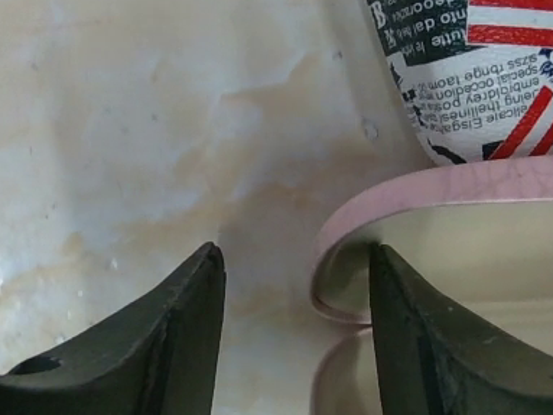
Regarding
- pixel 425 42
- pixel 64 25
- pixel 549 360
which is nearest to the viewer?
pixel 549 360

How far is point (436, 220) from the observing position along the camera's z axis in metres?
0.13

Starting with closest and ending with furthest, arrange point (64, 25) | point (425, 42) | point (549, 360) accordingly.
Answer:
point (549, 360) → point (425, 42) → point (64, 25)

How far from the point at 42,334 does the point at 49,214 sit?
0.03 m

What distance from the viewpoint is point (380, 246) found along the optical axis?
0.14 meters

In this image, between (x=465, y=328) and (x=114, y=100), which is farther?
(x=114, y=100)

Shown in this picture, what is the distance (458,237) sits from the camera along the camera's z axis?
0.14 m

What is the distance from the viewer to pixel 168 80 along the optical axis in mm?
151

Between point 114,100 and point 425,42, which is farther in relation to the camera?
point 114,100

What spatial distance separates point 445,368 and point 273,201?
88 millimetres

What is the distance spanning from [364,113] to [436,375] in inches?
3.64

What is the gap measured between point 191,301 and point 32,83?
3.15 inches

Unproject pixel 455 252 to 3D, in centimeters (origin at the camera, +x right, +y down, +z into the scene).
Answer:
(4.6, 1.1, 14.4)

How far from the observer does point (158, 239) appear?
155mm

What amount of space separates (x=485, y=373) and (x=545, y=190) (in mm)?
55

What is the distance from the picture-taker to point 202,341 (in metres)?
0.12

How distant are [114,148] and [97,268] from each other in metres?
0.03

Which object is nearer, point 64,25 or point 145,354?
point 145,354

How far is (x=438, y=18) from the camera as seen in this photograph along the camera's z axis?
0.12 meters

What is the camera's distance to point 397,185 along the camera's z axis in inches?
4.74

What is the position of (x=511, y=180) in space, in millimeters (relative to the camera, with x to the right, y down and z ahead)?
(47, -6, 111)

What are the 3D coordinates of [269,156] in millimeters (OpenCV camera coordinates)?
(-2, -14, 155)

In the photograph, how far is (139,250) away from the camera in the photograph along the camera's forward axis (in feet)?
0.51
